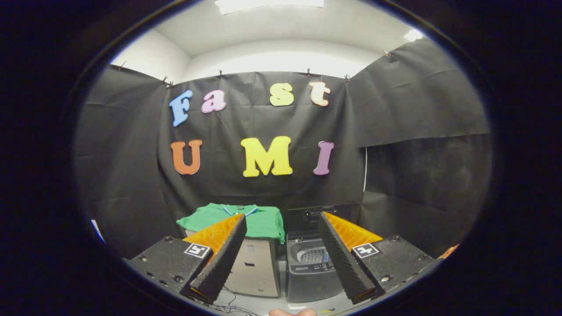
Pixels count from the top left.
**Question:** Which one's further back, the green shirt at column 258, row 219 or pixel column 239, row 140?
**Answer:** pixel column 239, row 140

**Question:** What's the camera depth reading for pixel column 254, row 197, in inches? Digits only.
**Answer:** 40.4

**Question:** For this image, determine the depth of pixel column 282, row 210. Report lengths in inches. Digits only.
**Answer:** 41.8

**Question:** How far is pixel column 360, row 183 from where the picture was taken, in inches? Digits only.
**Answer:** 42.8

